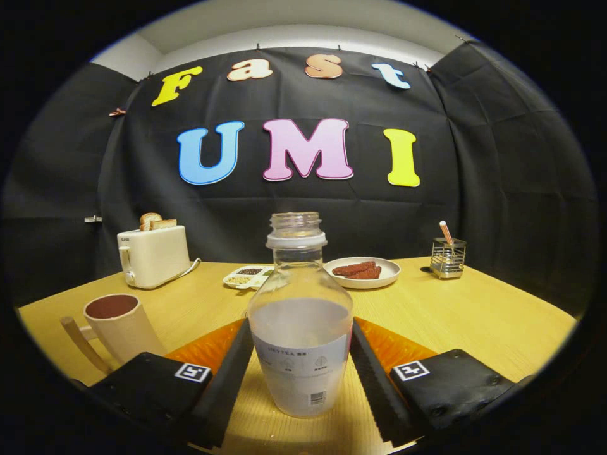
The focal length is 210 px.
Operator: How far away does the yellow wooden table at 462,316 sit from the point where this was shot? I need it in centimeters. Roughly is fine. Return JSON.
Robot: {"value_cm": 23}
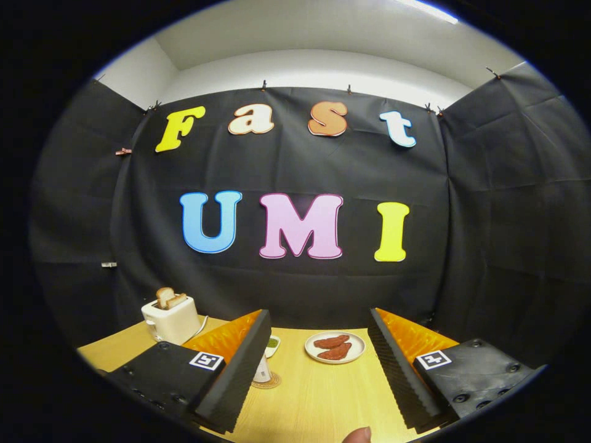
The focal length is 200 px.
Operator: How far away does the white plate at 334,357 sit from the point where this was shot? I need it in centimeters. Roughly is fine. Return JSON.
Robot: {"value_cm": 44}
